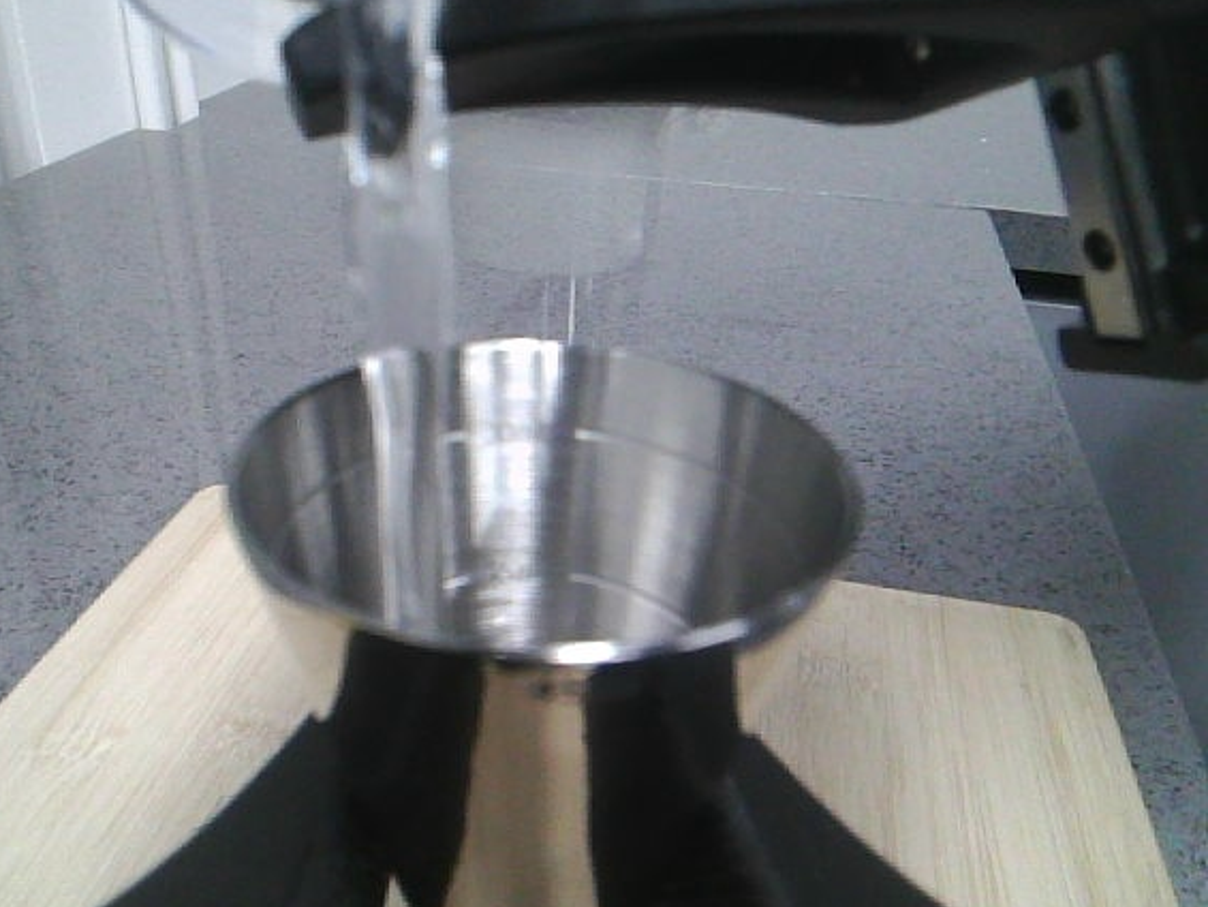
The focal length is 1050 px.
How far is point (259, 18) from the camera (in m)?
0.095
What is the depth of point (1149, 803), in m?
0.275
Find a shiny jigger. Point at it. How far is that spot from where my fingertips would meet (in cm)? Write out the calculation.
Where the fingertips would meet: pixel (521, 727), depth: about 11.6 cm
Shiny jigger: pixel (527, 546), depth: about 10.8 cm
Forward = object depth - fingertip depth = 10.8 - 11.6 = -0.8 cm
Right of the fingertips: about 0.1 cm
Down from the fingertips: about -2.1 cm
Straight-line distance = sqrt(forward^2 + right^2 + down^2) = sqrt((-0.8)^2 + 0.1^2 + (-2.1)^2) = 2.2 cm
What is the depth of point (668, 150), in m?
0.826
